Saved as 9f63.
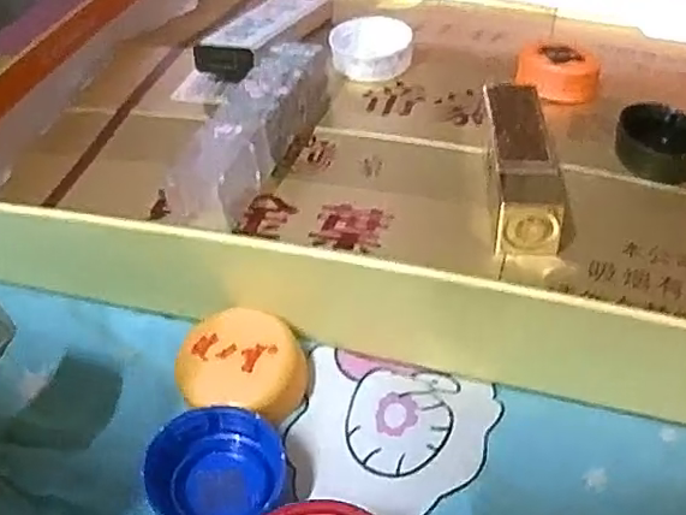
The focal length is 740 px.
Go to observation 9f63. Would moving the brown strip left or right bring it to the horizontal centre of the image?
right
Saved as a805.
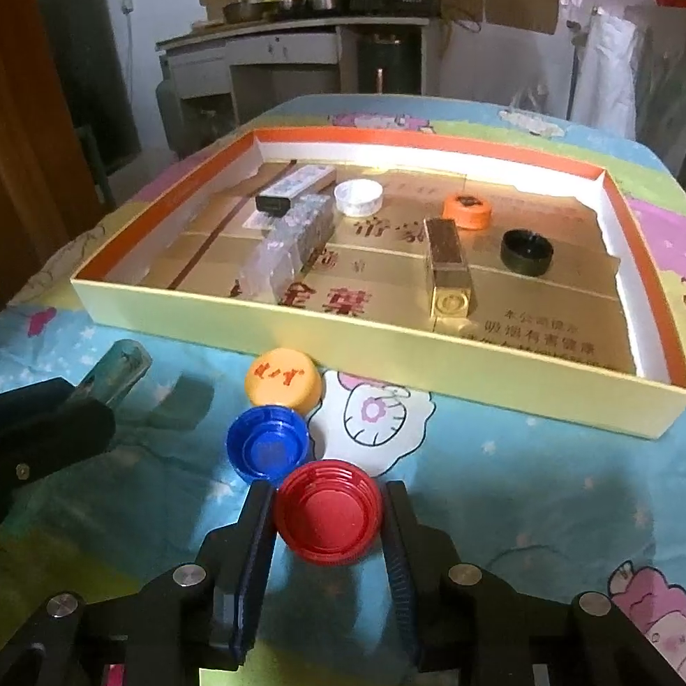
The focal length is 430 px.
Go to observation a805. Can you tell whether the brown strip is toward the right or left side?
left
